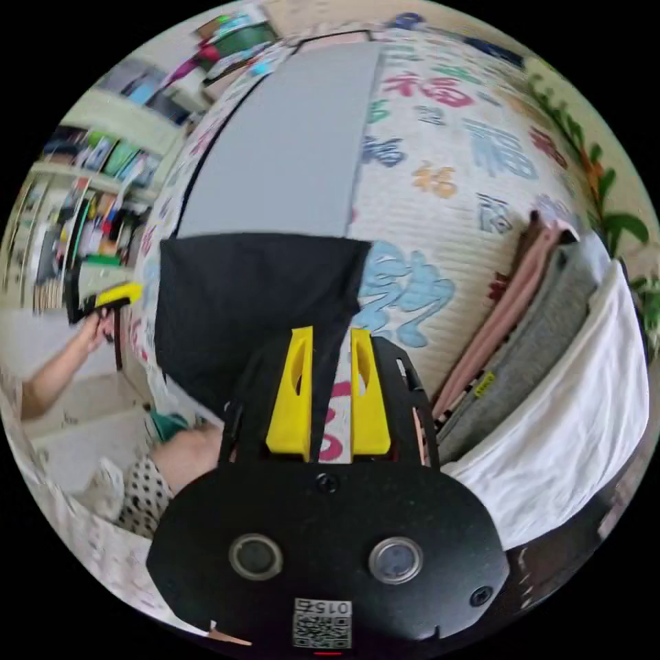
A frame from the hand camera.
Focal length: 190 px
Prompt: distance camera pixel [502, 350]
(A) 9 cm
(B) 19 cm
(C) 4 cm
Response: B

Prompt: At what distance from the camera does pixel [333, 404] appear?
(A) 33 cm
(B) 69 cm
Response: A

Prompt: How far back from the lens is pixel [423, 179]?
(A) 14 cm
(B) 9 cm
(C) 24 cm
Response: C

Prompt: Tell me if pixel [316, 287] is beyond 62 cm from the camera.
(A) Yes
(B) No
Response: B

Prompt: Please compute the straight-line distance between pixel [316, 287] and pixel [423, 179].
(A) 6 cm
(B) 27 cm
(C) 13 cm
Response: B

